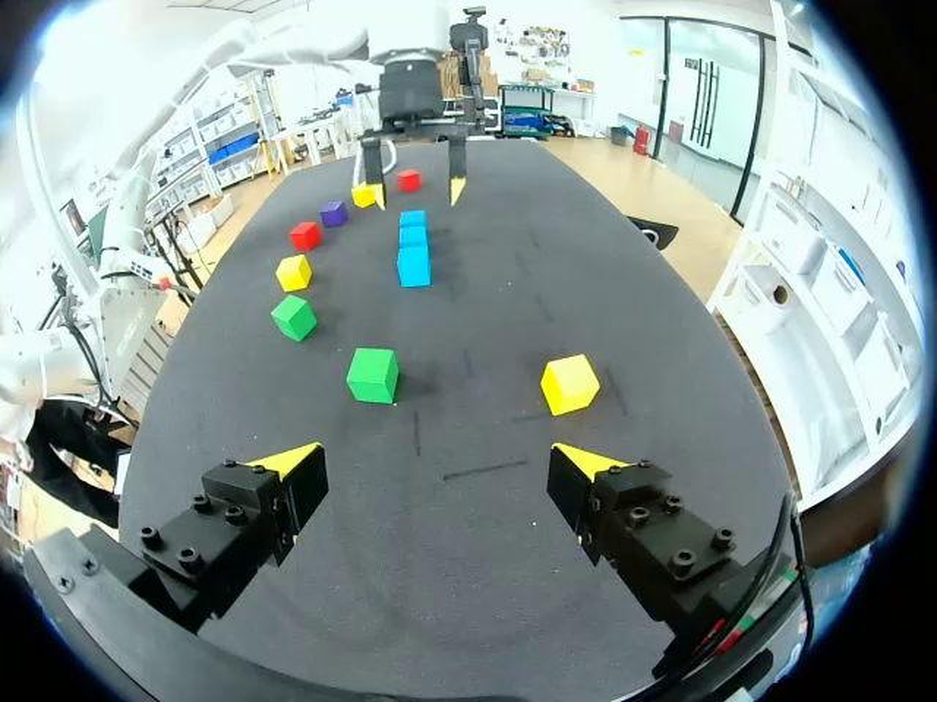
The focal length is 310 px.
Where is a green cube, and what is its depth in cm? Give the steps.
Location: (374, 373)
Edges: (373, 348), (373, 402)
Span in pixels = 402 − 348 = 54 px
Physical span ≈ 4.1 cm
Distance = focal length × physical span / span in pixels = 310 × 4.1 / 54 = 23.5 cm
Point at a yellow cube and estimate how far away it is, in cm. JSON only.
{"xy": [570, 383], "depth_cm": 19.9}
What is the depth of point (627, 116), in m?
3.269
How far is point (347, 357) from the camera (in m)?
0.265
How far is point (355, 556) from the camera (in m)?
0.158
